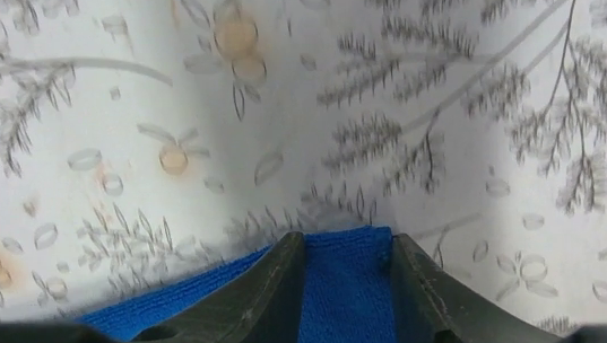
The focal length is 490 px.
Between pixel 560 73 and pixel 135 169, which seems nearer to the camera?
pixel 560 73

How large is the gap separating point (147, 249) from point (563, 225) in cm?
13.1

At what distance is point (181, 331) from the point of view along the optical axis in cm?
7.7

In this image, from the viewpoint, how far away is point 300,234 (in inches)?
5.70

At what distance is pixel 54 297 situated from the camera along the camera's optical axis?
17.4cm

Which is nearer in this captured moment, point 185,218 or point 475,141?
point 475,141

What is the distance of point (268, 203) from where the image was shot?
0.502 feet

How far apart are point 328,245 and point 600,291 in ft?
0.283

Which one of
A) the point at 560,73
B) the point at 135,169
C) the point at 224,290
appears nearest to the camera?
the point at 224,290

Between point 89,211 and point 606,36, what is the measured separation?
162 mm

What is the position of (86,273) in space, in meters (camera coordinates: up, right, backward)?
(-0.034, -0.072, -0.170)

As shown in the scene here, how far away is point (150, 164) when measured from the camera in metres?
0.156

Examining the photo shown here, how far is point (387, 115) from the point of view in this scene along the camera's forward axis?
140 mm

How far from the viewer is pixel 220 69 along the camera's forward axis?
0.475ft

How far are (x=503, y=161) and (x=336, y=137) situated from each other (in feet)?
0.162

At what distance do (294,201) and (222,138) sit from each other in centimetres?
2.9

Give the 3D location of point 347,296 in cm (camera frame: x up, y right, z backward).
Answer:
(-4.0, 1.4, -15.6)

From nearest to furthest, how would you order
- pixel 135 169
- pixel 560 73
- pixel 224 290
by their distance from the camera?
1. pixel 224 290
2. pixel 560 73
3. pixel 135 169

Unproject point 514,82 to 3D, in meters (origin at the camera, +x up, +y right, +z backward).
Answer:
(0.025, 0.059, -0.132)

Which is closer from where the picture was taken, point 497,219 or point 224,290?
point 224,290

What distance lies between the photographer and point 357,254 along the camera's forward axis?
151 millimetres

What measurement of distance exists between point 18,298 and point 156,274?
0.171 ft

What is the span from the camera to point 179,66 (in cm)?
14.7
